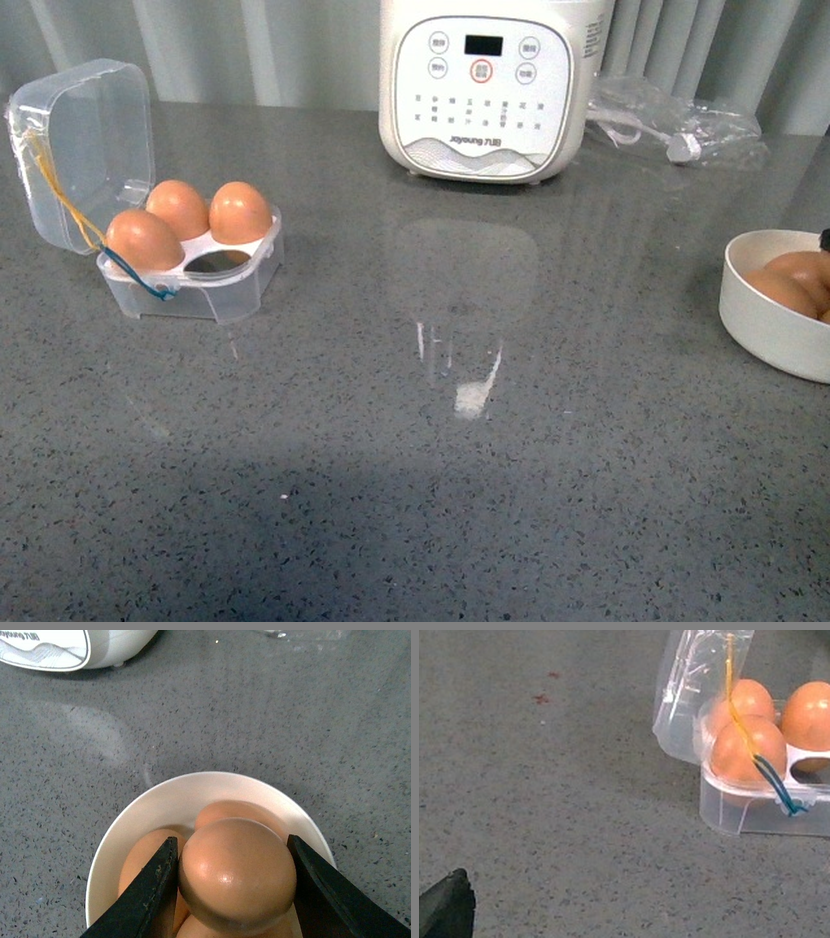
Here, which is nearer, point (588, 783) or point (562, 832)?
point (562, 832)

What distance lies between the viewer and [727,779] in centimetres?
31.6

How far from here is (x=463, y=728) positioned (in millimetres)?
426

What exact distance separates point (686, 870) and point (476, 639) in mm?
375

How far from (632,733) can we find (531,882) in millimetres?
163

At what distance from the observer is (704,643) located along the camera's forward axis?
0.942 ft

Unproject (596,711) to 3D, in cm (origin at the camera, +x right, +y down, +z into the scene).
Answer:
(-2.1, -5.6, 45.2)

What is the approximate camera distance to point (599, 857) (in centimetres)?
31.2

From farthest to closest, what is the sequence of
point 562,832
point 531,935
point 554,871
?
point 562,832 > point 554,871 > point 531,935

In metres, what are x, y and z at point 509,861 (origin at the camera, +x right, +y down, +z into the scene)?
(-0.060, 0.041, 0.310)

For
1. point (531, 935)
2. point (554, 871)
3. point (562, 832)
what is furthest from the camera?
point (562, 832)

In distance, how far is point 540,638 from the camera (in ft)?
1.921

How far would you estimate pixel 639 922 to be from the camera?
275 millimetres

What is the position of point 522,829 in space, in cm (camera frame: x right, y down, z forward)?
(-5.7, 2.6, 33.2)

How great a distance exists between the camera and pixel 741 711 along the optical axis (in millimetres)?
335

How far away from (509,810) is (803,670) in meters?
0.323

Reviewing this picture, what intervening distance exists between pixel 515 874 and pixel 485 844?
0.031 metres

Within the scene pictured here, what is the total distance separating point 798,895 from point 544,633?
41.0cm

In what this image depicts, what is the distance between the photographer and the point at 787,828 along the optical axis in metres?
0.325

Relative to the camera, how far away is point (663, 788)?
0.366m

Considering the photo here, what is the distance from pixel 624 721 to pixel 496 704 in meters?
0.103

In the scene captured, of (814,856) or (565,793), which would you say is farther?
(565,793)

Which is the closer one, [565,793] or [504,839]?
[504,839]
